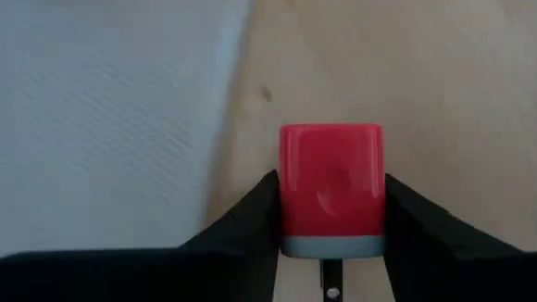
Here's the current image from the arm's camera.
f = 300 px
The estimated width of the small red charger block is 1.2 inches.
